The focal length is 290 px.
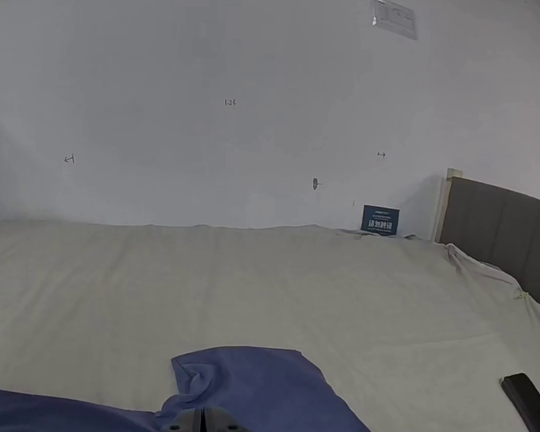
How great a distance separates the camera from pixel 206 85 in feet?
3.363

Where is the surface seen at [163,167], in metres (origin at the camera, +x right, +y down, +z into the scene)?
(-0.394, -0.196, 1.058)

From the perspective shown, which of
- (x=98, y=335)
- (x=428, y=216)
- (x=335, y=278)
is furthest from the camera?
(x=428, y=216)

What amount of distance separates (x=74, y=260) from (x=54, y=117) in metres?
0.756

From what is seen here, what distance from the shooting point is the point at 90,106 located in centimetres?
96.5

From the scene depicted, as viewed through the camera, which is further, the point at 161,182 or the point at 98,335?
the point at 161,182

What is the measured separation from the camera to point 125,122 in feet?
3.292

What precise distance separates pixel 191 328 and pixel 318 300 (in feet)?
0.826

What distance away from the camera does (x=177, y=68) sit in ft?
3.261

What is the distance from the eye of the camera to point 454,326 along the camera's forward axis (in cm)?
48.0

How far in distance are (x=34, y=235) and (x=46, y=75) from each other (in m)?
0.703

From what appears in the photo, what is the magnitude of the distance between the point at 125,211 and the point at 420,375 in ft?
3.612

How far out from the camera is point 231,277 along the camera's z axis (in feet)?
1.940

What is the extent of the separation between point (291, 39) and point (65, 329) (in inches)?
46.29

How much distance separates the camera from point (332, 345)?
39.7cm

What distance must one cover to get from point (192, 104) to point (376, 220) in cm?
87.2

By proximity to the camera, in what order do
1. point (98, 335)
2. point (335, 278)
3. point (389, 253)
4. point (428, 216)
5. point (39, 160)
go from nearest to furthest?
point (98, 335), point (335, 278), point (389, 253), point (39, 160), point (428, 216)

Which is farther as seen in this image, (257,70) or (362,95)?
(362,95)

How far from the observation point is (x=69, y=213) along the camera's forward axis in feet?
3.364

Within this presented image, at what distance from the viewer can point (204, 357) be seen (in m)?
0.324

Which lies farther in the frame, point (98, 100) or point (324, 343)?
point (98, 100)

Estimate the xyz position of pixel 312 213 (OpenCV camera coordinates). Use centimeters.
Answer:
(17.0, -1.3, 117.9)

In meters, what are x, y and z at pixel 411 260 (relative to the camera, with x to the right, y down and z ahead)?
(0.439, 0.114, 0.835)
